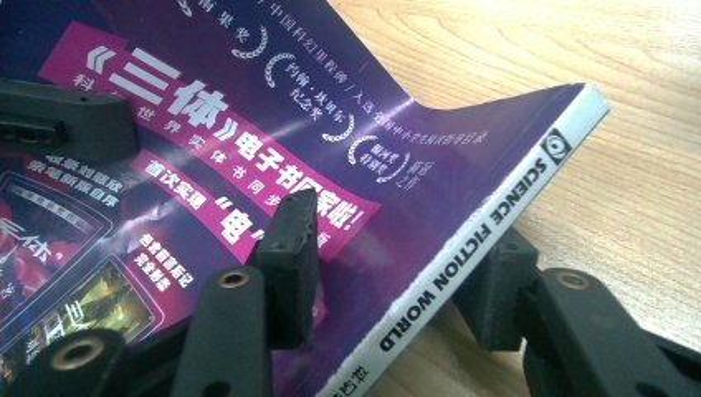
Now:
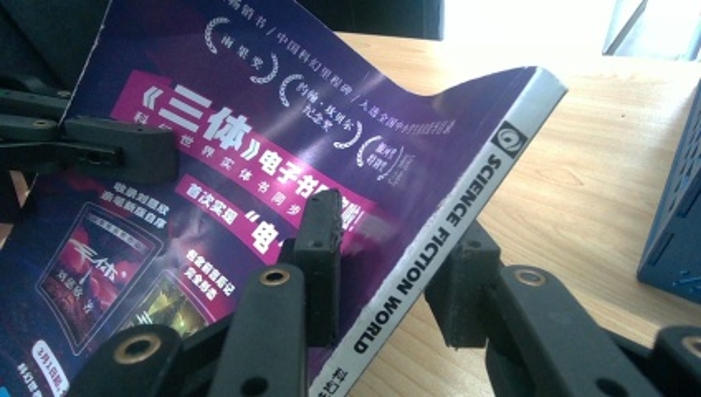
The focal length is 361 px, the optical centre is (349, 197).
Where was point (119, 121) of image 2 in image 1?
moved
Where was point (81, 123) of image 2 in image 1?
moved
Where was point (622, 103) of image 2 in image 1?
out of view
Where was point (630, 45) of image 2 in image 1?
out of view
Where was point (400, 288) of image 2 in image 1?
moved
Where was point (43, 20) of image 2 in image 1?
out of view
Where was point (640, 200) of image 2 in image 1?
out of view
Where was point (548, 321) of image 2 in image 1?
on the gripper
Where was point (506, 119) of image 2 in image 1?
moved
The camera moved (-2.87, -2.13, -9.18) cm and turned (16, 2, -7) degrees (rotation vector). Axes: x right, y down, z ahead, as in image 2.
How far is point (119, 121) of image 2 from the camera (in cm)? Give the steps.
Same point in image 1: it moved, so can't triangulate
Depth ~ 14.8 cm
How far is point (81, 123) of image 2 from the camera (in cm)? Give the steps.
Same point in image 1: it moved, so can't triangulate
Depth ~ 13.9 cm
